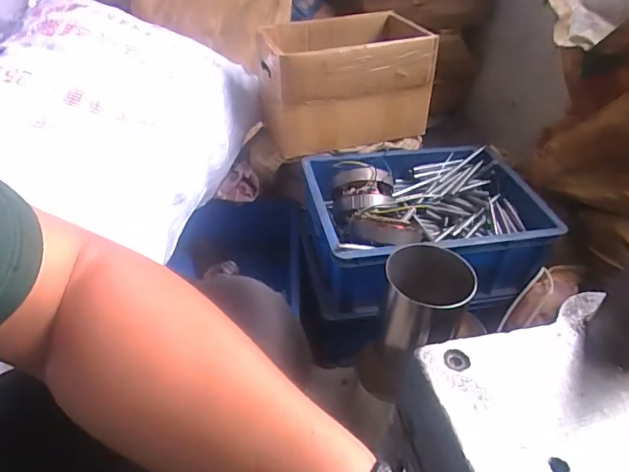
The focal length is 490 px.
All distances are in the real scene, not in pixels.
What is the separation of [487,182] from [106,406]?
0.89 m

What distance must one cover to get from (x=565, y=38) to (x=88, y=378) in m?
1.02

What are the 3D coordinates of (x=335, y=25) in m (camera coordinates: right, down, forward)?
(0.043, -0.439, 1.020)

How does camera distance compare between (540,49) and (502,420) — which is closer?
(502,420)

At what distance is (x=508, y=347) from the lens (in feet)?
1.42

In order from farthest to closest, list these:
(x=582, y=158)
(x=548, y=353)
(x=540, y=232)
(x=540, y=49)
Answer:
(x=540, y=49) → (x=582, y=158) → (x=540, y=232) → (x=548, y=353)

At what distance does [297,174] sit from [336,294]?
32.9cm

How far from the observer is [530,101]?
4.712ft

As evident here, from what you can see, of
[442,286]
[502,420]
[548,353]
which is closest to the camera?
[502,420]

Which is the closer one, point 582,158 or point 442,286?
point 442,286

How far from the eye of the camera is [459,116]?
1.69 meters

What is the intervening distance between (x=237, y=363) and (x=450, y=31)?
1.54 meters

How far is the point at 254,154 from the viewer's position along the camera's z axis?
40.63 inches

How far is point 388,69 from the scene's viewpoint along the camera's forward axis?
0.93 m

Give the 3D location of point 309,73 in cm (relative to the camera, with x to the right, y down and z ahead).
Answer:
(-0.9, -29.3, 88.5)

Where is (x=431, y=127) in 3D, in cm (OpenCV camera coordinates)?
(41.8, -39.0, 177.3)

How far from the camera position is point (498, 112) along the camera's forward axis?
5.079 ft

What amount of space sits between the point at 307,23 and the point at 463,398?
0.82 metres

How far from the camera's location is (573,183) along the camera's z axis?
96.7 centimetres

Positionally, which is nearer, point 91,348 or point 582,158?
point 91,348

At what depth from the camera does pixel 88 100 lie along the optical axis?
2.450 feet

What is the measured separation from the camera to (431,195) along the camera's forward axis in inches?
39.52

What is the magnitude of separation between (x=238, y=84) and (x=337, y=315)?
0.53 m
